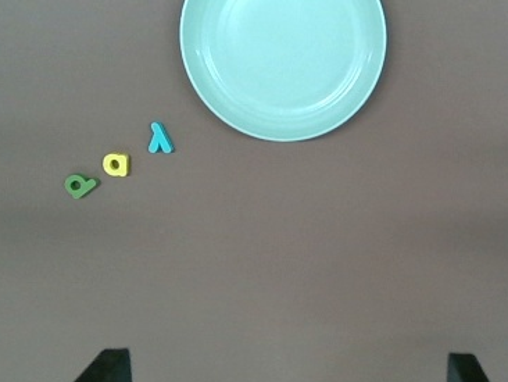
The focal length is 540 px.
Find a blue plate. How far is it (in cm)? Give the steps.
Pixel: (281, 34)
Edge pixels: (185, 3), (380, 68)
Span in pixels = √((380 - 185)² + (68 - 3)²) = 206 px
Actual span ≈ 19.6 cm
Distance from the camera = focal length · actual span / span in pixels = 540 · 19.6 / 206 = 51.4 cm
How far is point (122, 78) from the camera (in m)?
0.552
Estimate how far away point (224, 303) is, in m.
0.623
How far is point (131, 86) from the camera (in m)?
0.555
